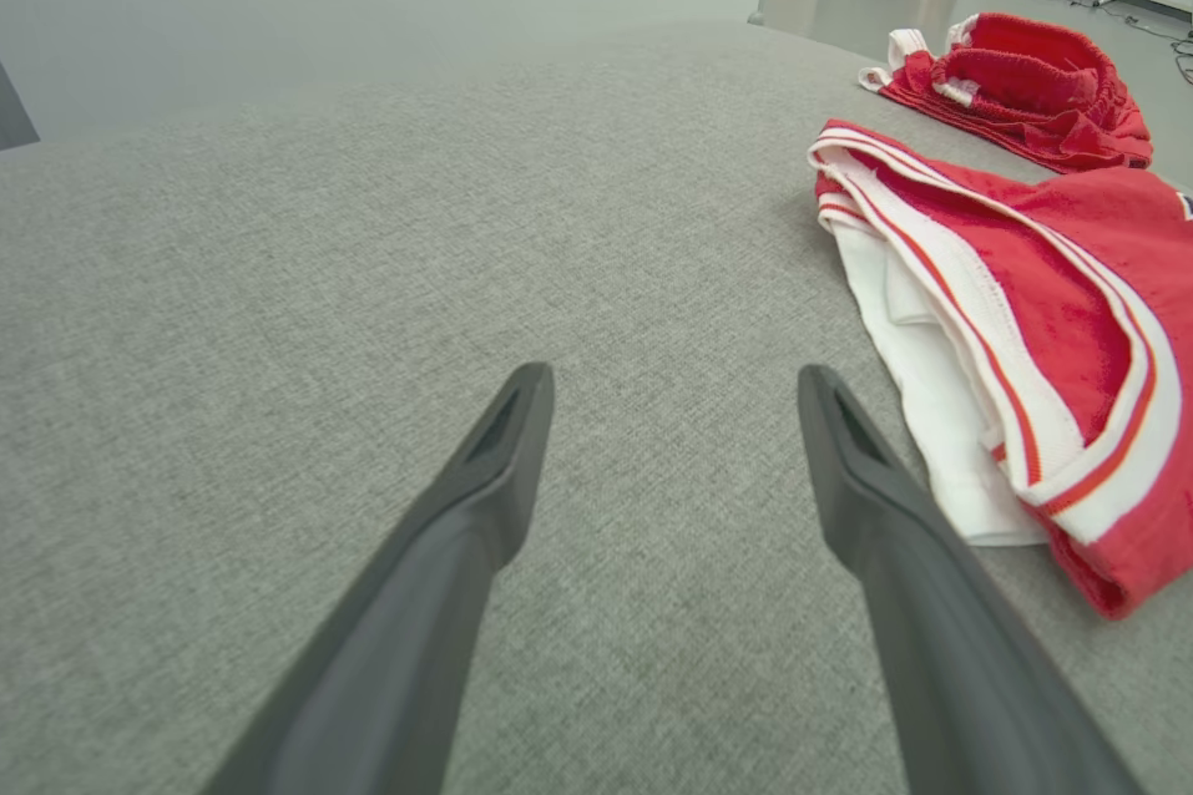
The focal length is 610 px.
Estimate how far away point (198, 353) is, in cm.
15.0
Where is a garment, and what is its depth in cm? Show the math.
Pixel: (1025, 86)
Edge pixels: (994, 141), (1045, 24)
Size in pixels = √((1045 - 994)² + (141 - 24)²) = 128 px
True size ≈ 7.4 cm
Depth = focal length · true size / size in pixels = 610 · 7.4 / 128 = 35.3 cm
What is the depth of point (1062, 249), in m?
0.20
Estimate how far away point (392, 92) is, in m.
0.30
